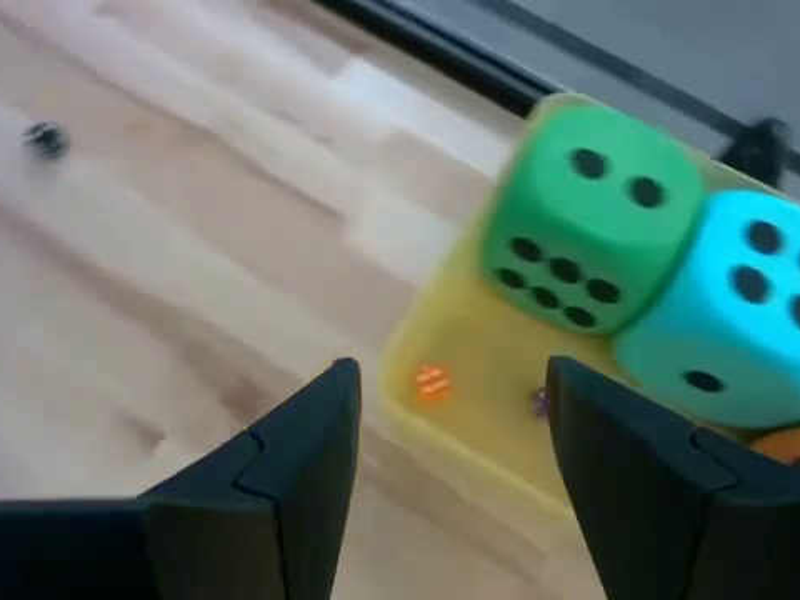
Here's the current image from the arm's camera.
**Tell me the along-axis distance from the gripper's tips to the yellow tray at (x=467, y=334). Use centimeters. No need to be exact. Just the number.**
17

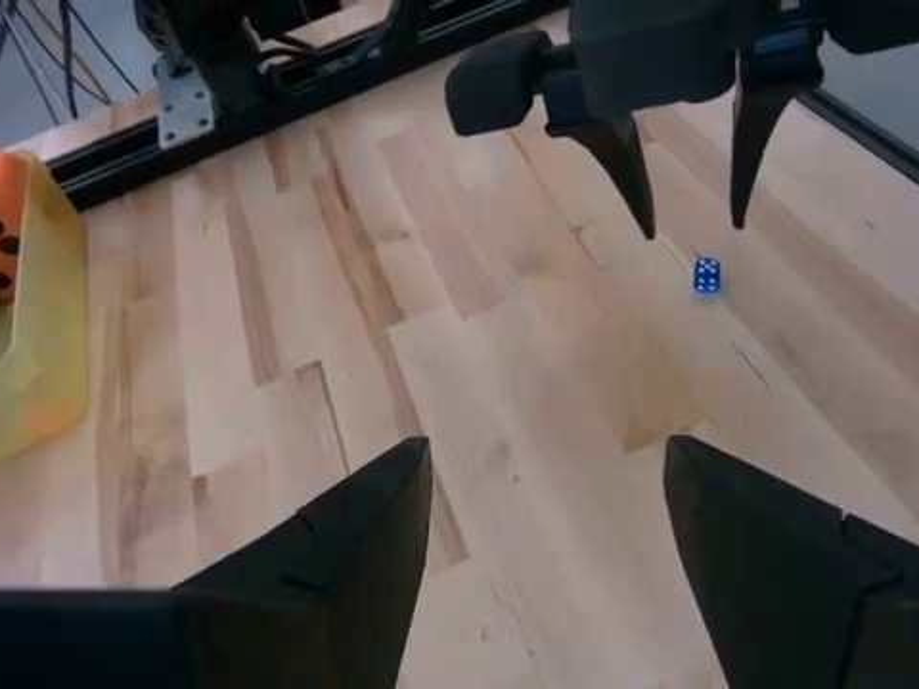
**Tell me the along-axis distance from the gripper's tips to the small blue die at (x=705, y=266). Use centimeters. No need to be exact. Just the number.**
24

